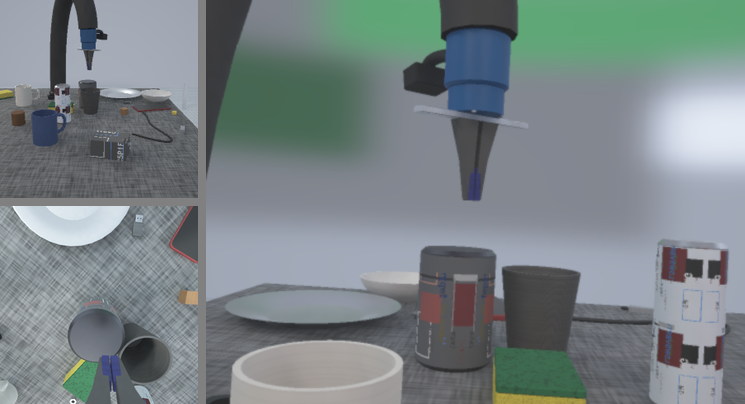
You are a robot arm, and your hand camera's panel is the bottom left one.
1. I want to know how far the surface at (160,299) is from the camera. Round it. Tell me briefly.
That's 28 cm.
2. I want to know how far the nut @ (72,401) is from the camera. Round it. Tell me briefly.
That's 32 cm.
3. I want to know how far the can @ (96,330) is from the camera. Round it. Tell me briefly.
That's 17 cm.
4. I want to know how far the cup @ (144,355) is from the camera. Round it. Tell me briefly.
That's 26 cm.
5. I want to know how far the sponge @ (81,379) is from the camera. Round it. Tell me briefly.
That's 27 cm.
